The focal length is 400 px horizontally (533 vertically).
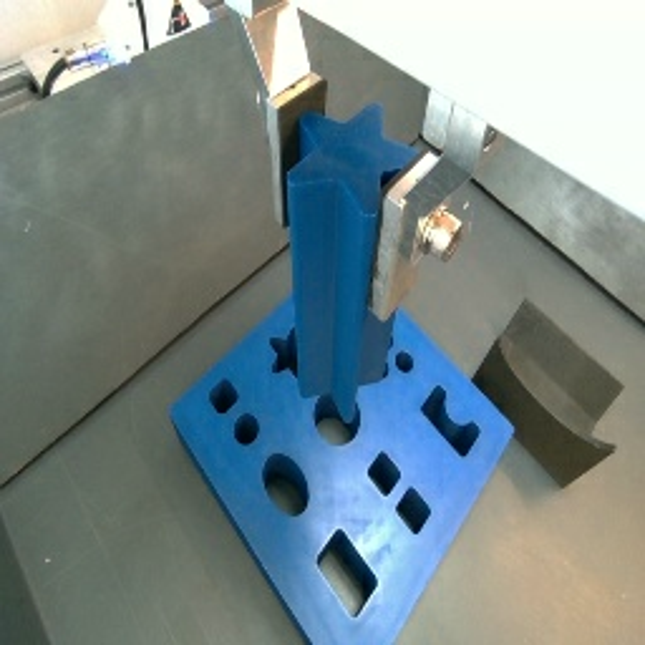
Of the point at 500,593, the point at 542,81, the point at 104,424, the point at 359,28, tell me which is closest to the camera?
the point at 542,81

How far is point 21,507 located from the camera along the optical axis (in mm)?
352

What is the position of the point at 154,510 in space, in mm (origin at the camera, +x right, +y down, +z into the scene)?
(-147, 127, 359)

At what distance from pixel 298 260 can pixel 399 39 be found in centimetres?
6.1

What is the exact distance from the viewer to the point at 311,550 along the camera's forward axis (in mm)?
308

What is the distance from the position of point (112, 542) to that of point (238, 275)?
243 mm

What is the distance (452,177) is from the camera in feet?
0.326

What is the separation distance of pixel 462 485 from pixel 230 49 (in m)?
0.413

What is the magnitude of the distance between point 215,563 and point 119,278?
22.7cm

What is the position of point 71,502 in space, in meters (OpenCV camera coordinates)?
(-0.222, 0.121, 0.356)

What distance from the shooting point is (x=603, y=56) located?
58mm

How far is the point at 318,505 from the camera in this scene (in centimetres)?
32.4

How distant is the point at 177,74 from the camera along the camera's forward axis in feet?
1.336

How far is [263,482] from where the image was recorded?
32.9 cm

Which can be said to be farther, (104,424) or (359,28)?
(104,424)

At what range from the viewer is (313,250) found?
0.427ft

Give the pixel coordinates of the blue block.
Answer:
(278, 495)

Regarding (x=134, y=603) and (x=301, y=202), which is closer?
(x=301, y=202)
